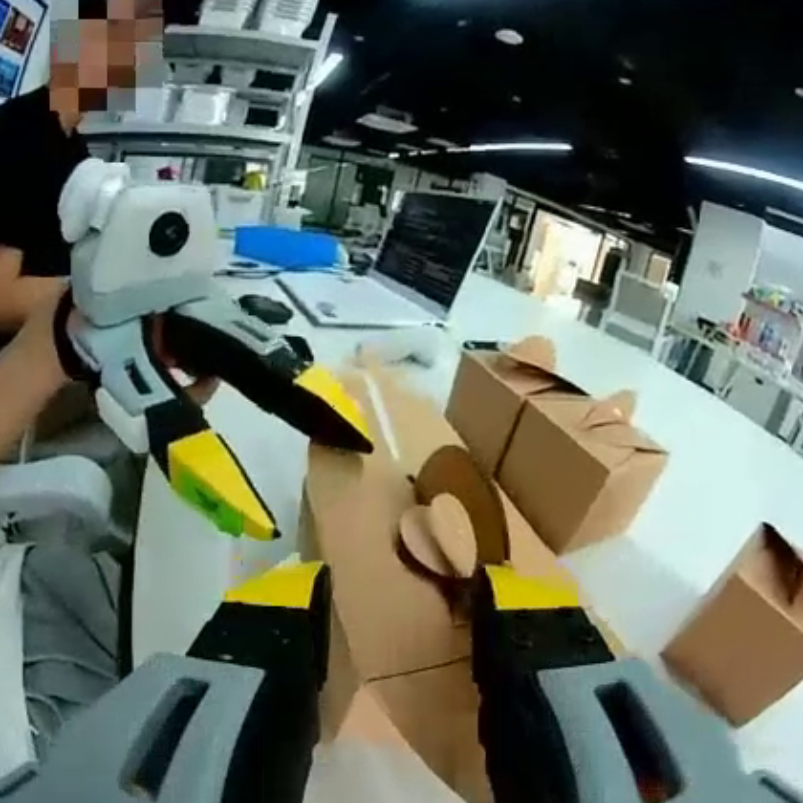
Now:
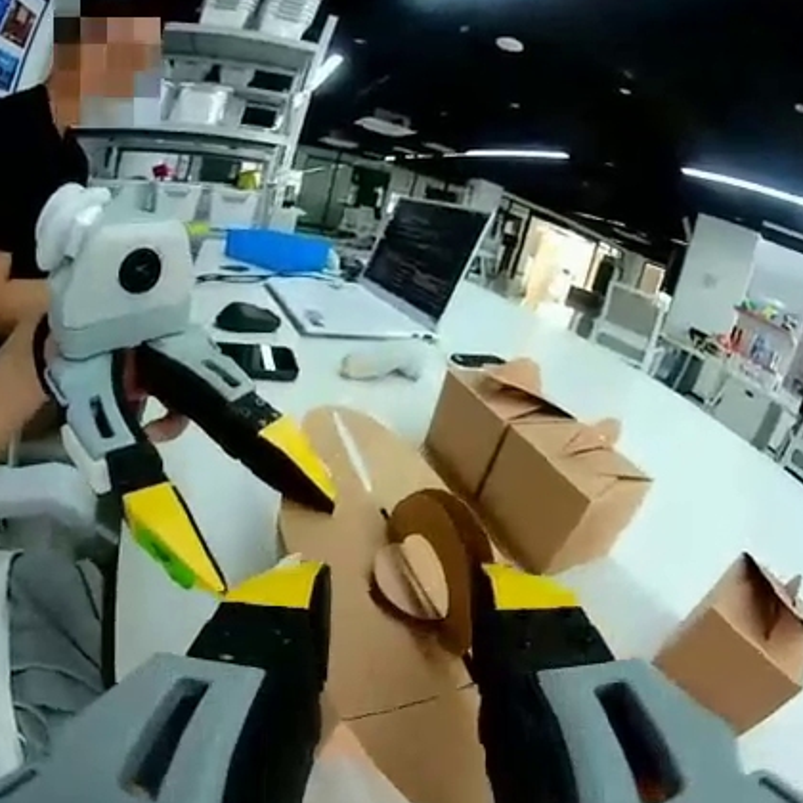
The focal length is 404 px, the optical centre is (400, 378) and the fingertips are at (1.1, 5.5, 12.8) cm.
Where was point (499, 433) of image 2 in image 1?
[517, 408]
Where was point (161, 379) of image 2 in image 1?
[190, 344]
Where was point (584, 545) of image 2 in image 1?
[603, 519]
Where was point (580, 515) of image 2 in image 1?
[600, 486]
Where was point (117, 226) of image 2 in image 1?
[144, 191]
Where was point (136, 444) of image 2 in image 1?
[175, 398]
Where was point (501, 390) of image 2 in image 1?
[517, 368]
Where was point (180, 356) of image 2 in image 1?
[208, 319]
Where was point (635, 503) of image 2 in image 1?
[652, 478]
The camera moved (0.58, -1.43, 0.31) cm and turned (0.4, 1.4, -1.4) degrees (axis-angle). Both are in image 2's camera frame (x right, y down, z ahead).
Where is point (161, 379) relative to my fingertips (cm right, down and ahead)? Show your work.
Same point in image 1: (190, 344)
Lens distortion: too large to triangulate
Depth by eye ≈ 18.7 cm
Right of the camera ≈ -12.7 cm
Down from the camera ≈ 0.0 cm
From the fingertips = (right, down, depth) - fingertips = (-12.7, 0.0, 18.7) - (1.1, 5.5, 12.8) = (-13.8, -5.5, 5.9) cm
Would the fingertips close on that exact spot? no
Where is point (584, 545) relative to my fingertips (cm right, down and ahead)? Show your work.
Same point in image 1: (603, 519)
Lens distortion: too large to triangulate
Depth by eye ≈ 26.4 cm
Right of the camera ≈ 13.8 cm
Down from the camera ≈ 12.6 cm
From the fingertips = (right, down, depth) - fingertips = (13.8, 12.6, 26.4) - (1.1, 5.5, 12.8) = (12.7, 7.1, 13.6) cm
Would the fingertips close on that exact spot? no
